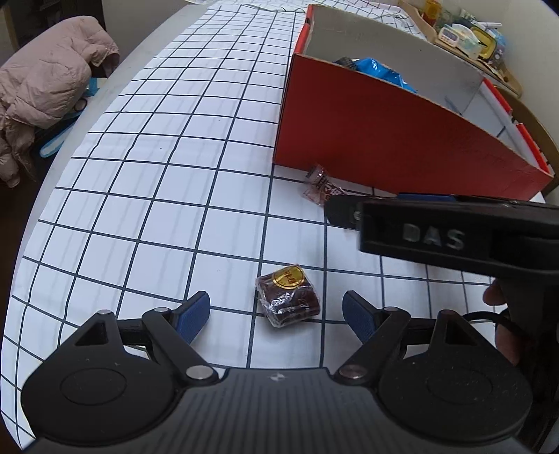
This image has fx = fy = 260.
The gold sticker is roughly 2 cm across.
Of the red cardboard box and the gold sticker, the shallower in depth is the gold sticker.
